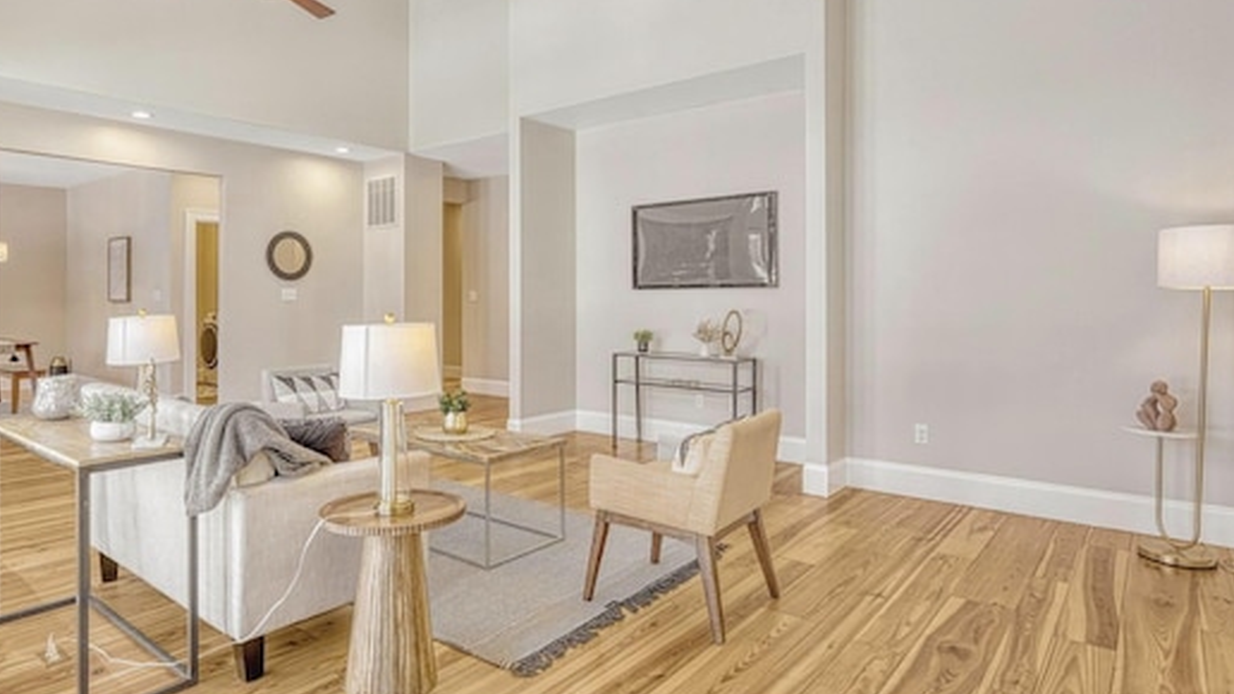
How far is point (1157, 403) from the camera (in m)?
3.398
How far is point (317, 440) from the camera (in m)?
2.664
